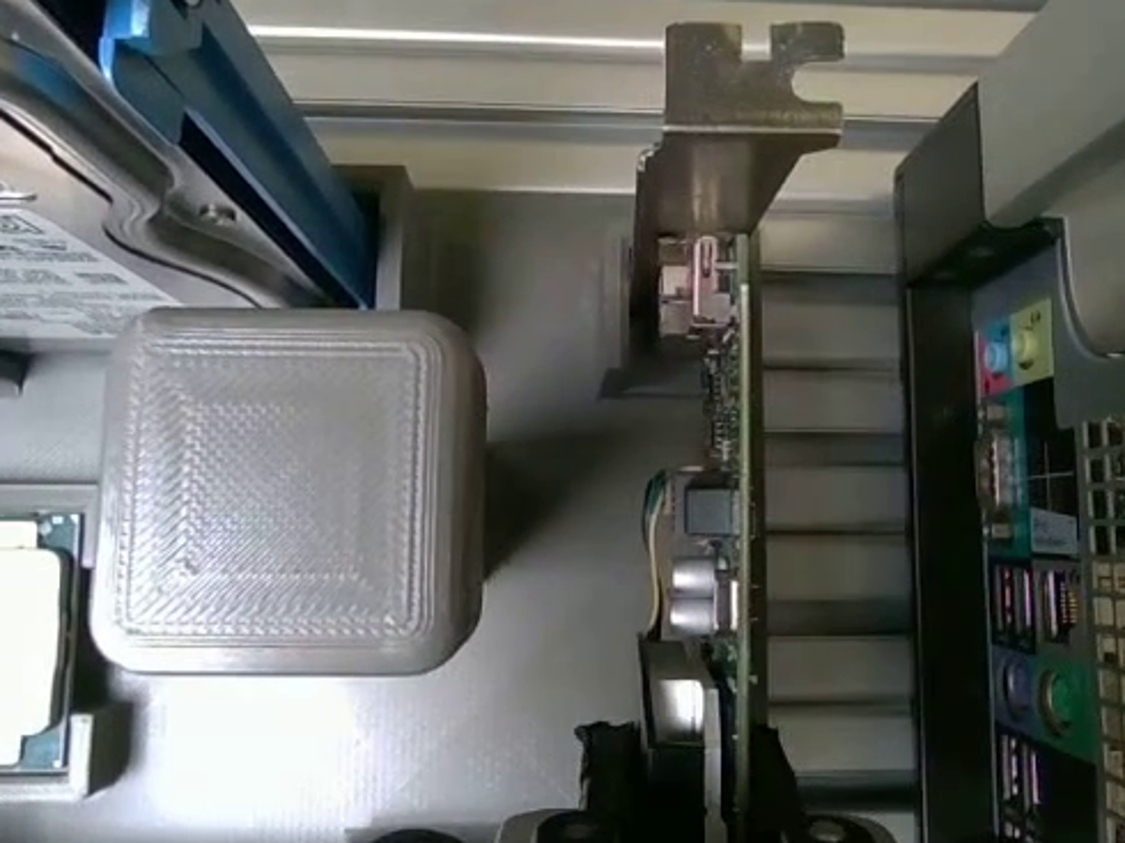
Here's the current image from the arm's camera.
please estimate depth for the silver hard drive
Approx. 10.8 centimetres
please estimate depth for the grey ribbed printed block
Approx. 6.8 centimetres
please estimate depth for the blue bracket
Approx. 11.1 centimetres
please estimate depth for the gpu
Approx. 12.5 centimetres
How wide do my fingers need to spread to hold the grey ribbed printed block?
Approx. 2.9 centimetres
